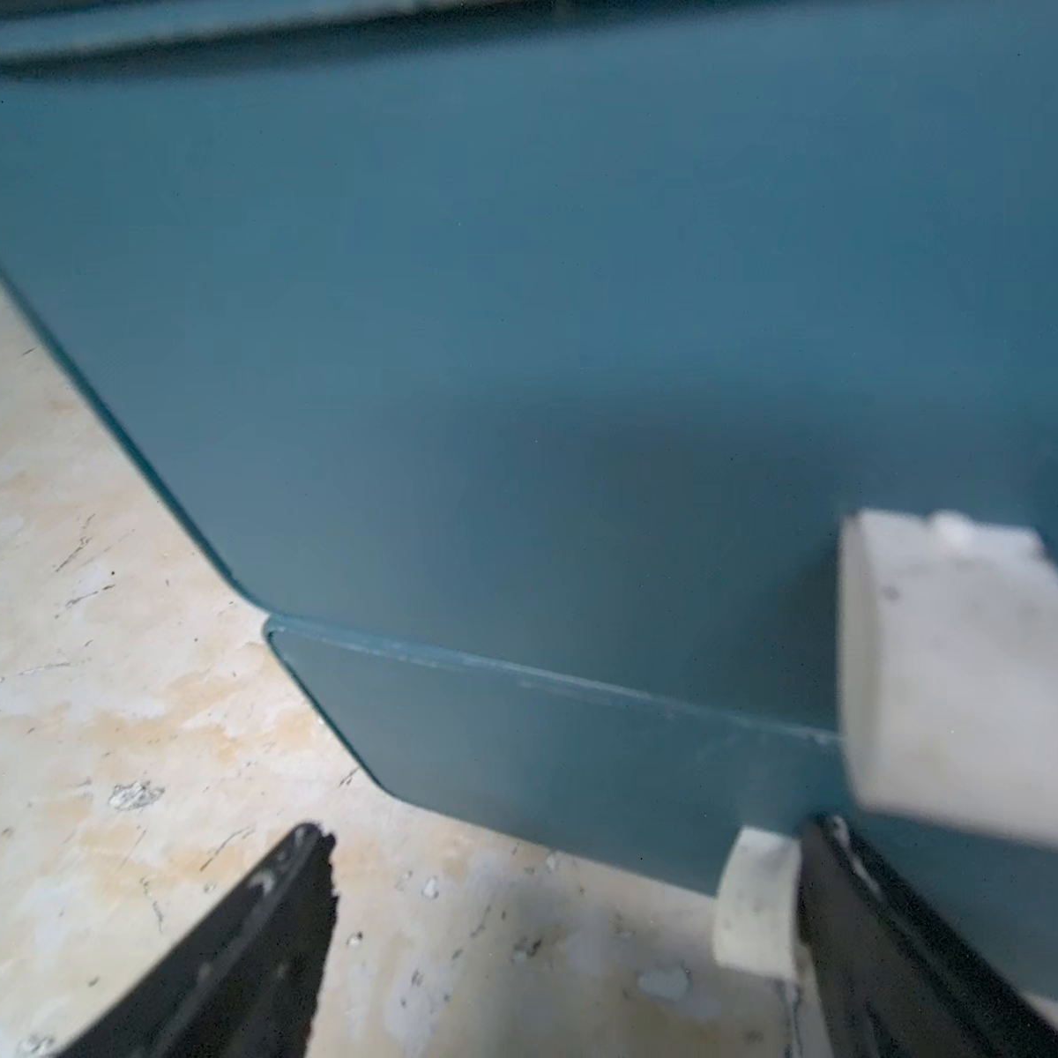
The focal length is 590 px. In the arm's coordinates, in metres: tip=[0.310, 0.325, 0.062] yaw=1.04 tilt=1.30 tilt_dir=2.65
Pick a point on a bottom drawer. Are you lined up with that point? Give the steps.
Bottom drawer: at (594, 752)
Going straight down, the gripper lands at: (576, 948)
Error right in the picture ≈ 0.008 m
Error up in the picture ≈ 0.014 m
Picture right, in the arm's axes = (cos(yaw), sin(yaw)) = (cos(1.04), sin(1.04)) = (0.506, 0.862)
Picture up, in the arm's axes = (-sin(yaw), cos(yaw)) = (-0.862, 0.506)
Move = error right × picture right + error up × picture up = 0.008 × (0.506, 0.862) + 0.014 × (-0.862, 0.506) = (-0.008, 0.014) m
New position = tip + move = (0.310, 0.325) + (-0.008, 0.014) = (0.302, 0.339) m
Distance to move = √((-0.008)² + 0.014²) = 0.016 m
Lined up (within 0.02 m)? 0.016 < 0.02, so yes
